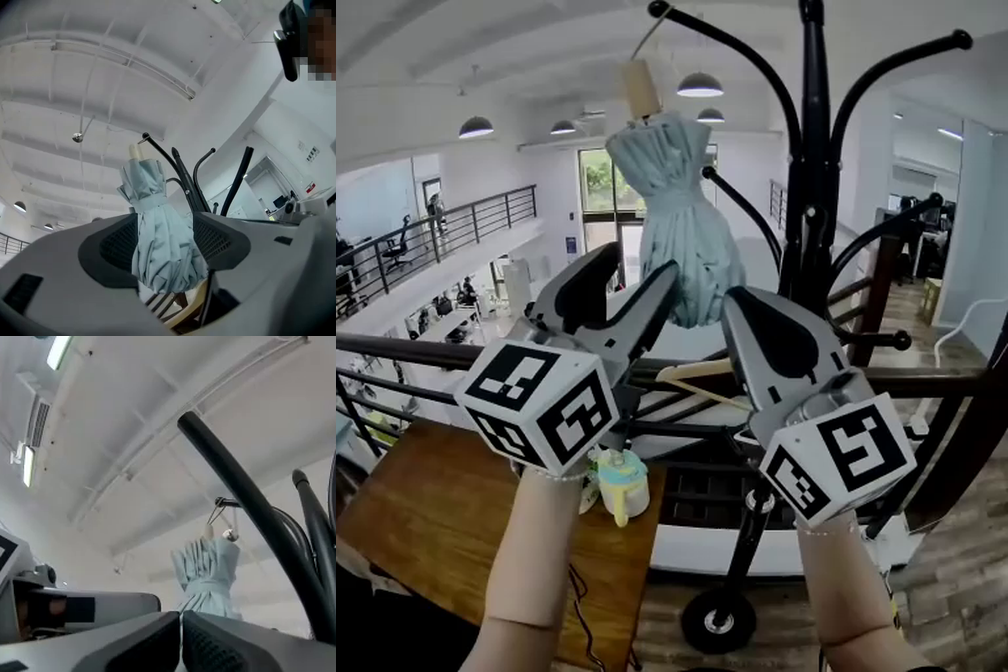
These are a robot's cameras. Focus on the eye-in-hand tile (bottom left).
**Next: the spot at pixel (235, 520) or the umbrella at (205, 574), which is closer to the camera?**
The umbrella at (205, 574).

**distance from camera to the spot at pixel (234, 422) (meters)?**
1.845m.

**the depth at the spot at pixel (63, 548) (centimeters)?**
420.6cm.

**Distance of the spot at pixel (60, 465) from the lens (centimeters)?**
325.6cm.

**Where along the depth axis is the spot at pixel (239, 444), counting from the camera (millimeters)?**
1986mm.

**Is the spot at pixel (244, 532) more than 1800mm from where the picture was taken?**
Yep.

